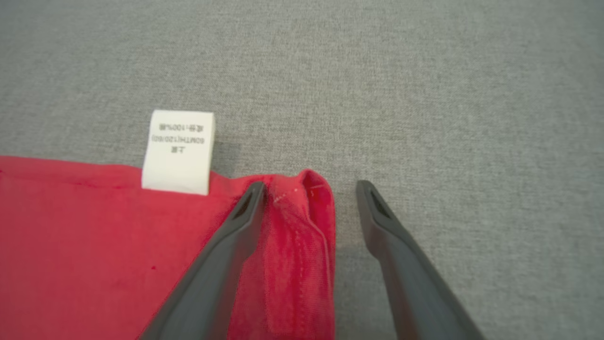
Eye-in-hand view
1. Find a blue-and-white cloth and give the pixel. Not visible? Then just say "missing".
missing
2. Point to a white care label, then give the depth in mm. Not visible? Then just say "missing".
(179, 150), 91 millimetres
3. Estimate depth: point (490, 152). (Unit: mm)
107 millimetres
4. what is distance of point (331, 288) to the camera
(Unit: mm)
85 millimetres
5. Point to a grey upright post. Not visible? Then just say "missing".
missing
